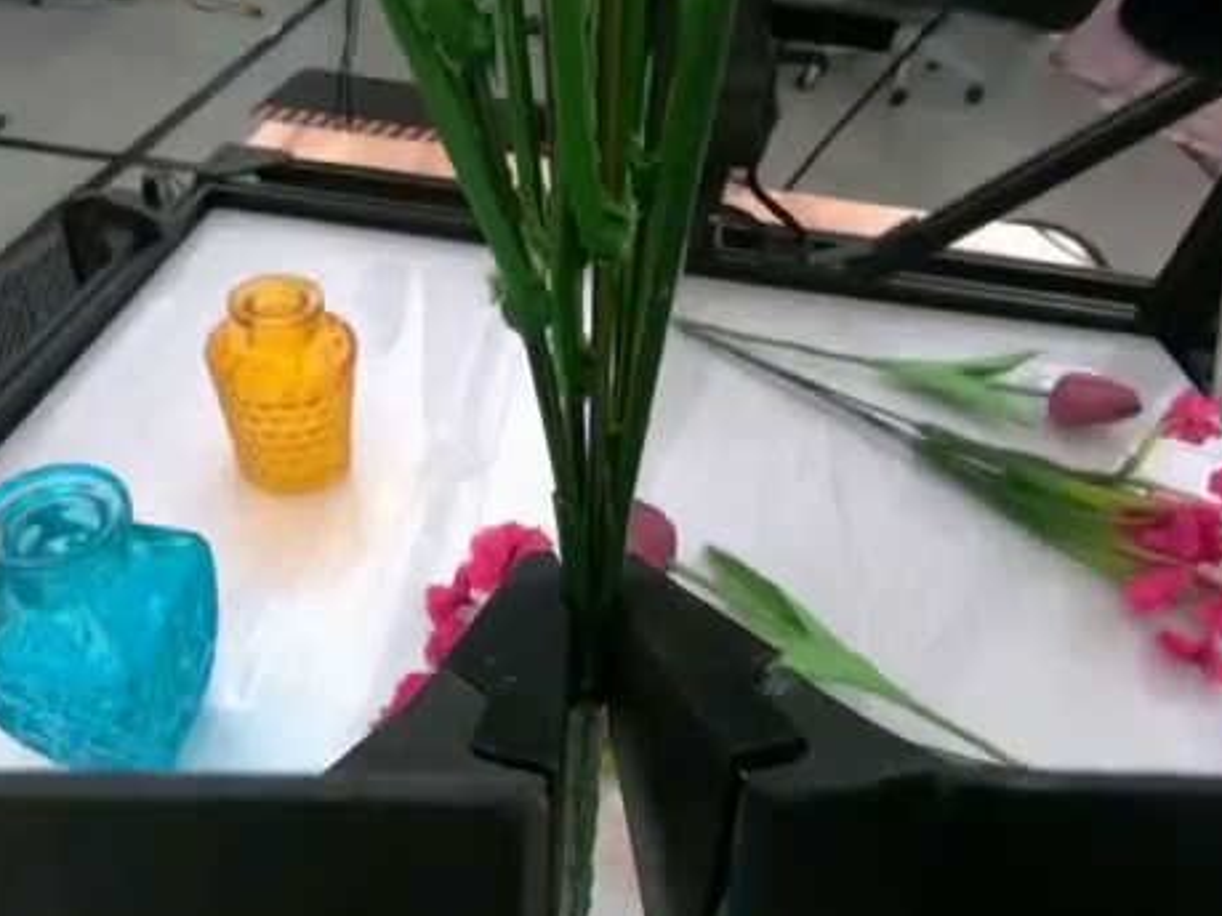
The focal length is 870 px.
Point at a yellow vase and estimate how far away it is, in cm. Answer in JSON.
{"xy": [283, 379], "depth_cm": 42.4}
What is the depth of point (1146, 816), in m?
0.034
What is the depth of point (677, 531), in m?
0.466
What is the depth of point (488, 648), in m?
0.079
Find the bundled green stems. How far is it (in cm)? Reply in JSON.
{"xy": [581, 288], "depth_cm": 8.3}
